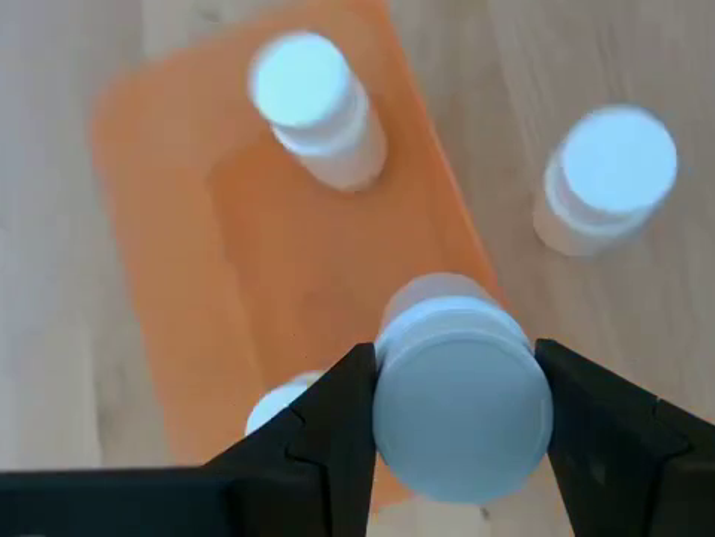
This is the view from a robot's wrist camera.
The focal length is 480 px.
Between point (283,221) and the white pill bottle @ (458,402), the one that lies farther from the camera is point (283,221).
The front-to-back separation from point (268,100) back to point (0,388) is 3.8 inches.
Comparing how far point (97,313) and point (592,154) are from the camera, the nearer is point (592,154).
